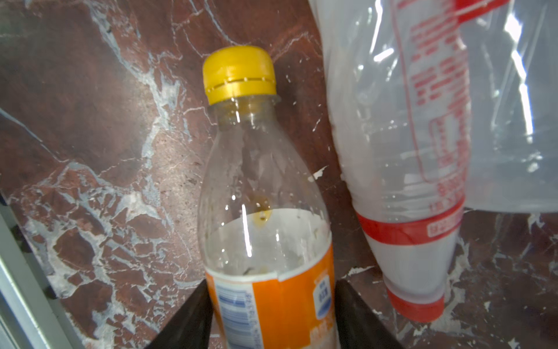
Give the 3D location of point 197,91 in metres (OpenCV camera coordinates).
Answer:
(-0.042, -0.045, 0.112)

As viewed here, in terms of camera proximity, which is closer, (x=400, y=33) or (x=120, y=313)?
(x=400, y=33)

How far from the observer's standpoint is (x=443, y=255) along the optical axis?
0.305 feet

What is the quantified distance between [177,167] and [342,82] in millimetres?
98

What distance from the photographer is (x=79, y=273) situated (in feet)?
0.400

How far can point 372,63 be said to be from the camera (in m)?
0.071

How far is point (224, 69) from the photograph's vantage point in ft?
0.263

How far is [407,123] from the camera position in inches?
2.82

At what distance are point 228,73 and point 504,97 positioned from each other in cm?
11.3

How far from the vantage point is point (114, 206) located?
0.118 m

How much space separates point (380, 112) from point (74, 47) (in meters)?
0.154

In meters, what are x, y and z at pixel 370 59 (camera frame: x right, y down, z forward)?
(0.036, -0.040, 0.071)

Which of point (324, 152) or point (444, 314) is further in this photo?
point (444, 314)

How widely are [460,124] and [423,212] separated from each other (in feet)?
0.112

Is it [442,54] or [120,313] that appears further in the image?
[120,313]

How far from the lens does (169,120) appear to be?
11.3cm

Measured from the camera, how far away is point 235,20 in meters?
0.108

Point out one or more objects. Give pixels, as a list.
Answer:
- orange-label bottle [265,211]
